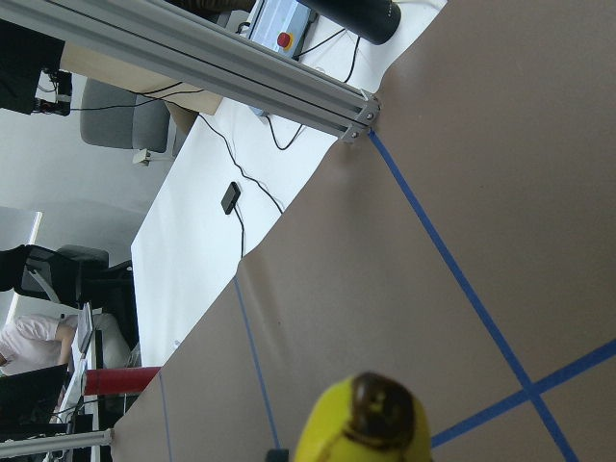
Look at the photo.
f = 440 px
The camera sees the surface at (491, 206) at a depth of 17.7 in.
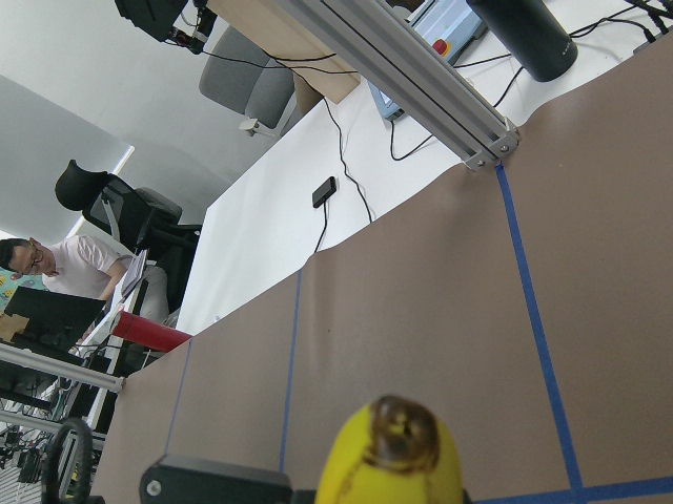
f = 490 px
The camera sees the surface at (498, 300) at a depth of 20.0 in.
